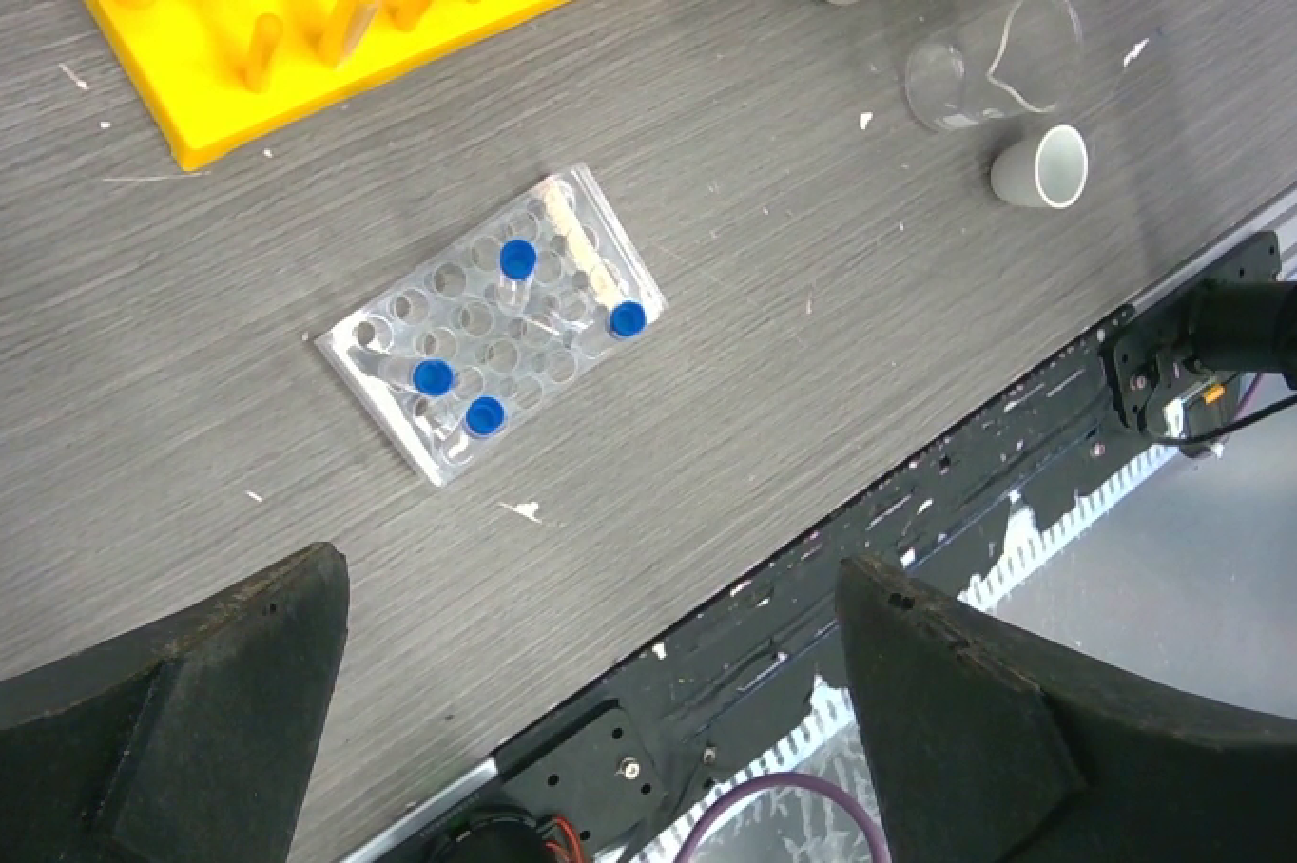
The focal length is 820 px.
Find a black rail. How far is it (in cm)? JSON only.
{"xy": [940, 504], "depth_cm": 51.3}
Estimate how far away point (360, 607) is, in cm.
36.6
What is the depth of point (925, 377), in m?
0.493
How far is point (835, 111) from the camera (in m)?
0.436
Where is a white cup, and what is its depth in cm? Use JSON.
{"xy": [1043, 166], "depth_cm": 46.0}
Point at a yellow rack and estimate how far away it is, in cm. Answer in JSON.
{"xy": [206, 105], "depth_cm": 29.8}
